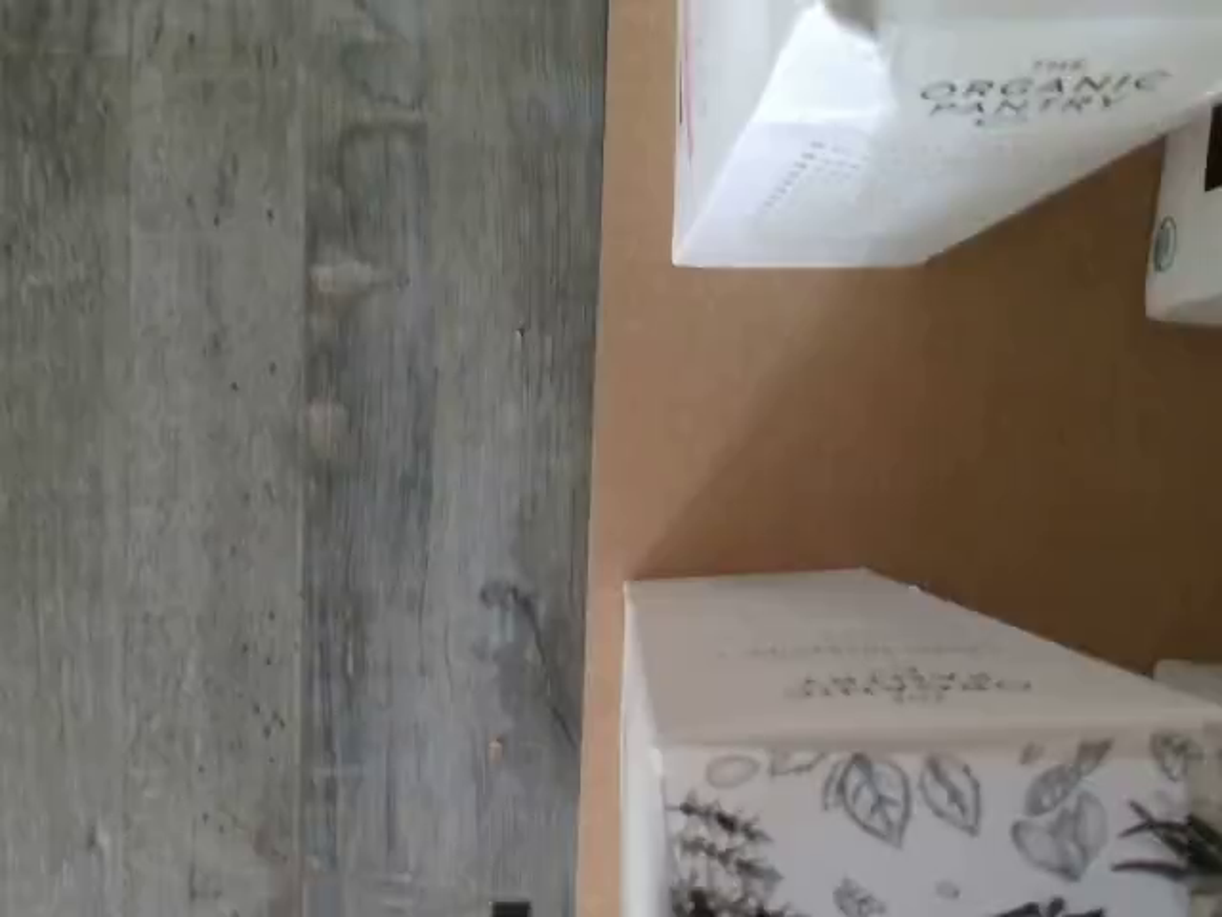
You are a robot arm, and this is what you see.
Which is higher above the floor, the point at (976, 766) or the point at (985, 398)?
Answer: point at (976, 766)
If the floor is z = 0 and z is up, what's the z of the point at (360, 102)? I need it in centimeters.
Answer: 0.0
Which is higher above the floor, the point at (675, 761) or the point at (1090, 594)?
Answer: point at (675, 761)
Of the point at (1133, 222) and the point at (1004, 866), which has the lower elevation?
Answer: point at (1133, 222)
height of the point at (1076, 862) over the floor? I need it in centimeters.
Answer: 26.3
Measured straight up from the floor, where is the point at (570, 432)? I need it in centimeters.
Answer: 0.0
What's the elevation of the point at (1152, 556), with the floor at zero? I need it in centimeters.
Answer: 8.2
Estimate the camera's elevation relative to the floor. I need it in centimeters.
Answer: 37.8
